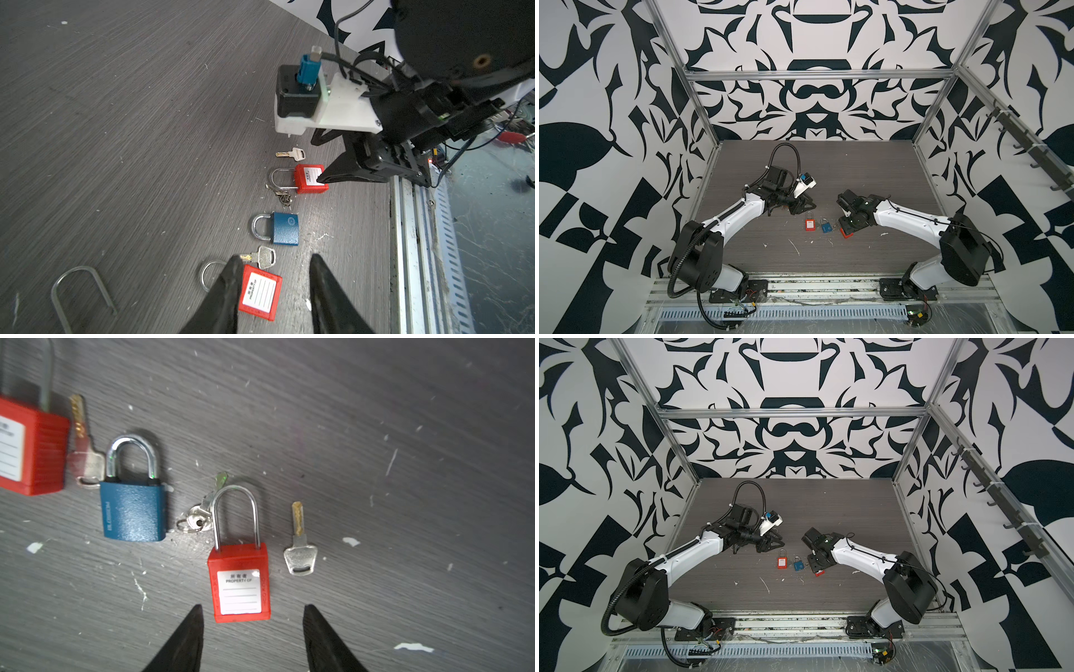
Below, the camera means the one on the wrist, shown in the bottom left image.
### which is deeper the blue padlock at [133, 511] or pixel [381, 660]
Pixel [381, 660]

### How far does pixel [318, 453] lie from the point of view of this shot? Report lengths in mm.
124 mm

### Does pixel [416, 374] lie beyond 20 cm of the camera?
No

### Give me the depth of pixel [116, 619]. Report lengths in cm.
14.9 cm

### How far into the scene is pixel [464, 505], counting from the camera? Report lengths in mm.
133 mm

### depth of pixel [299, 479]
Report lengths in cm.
12.7 cm

